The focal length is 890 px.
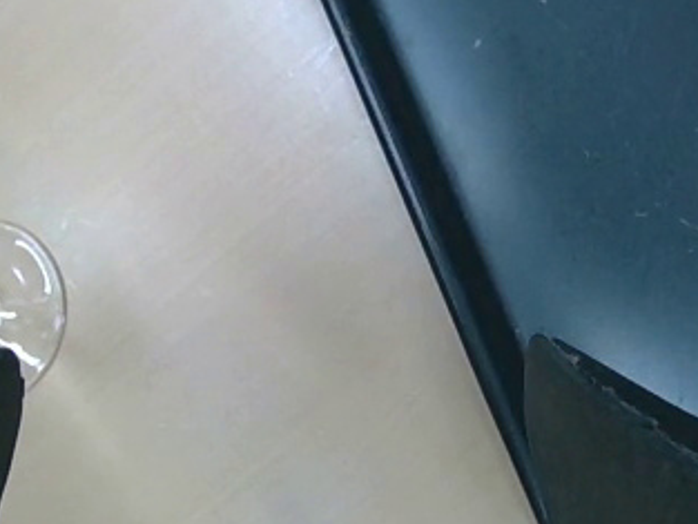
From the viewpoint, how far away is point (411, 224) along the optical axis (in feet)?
0.967

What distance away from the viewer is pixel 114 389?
0.307 metres

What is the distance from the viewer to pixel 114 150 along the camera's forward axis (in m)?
0.316

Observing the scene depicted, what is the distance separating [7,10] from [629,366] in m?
0.258

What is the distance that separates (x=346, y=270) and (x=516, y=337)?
0.059 metres

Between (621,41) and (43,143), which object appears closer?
(621,41)

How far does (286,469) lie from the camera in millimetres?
294

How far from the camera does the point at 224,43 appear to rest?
312mm

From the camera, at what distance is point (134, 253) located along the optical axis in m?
0.311

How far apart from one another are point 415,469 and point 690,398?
8.7 cm

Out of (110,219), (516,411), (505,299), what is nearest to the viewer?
(516,411)

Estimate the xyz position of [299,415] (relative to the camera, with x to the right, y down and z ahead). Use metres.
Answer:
(-0.017, 0.051, 0.295)

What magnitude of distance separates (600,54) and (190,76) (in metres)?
0.140

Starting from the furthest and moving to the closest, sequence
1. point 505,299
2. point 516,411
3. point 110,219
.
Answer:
point 110,219, point 505,299, point 516,411

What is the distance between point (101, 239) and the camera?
313 mm

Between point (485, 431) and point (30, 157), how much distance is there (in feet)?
0.624

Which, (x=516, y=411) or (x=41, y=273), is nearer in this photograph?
(x=516, y=411)

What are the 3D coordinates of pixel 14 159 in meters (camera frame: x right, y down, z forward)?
(-0.125, -0.038, 0.323)

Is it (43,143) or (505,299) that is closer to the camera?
(505,299)

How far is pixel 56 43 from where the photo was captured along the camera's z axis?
32.4 centimetres

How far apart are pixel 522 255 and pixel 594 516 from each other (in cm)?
17.5

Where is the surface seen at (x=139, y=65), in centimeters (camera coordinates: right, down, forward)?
(-7.7, -7.2, 31.7)

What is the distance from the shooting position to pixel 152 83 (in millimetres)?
316
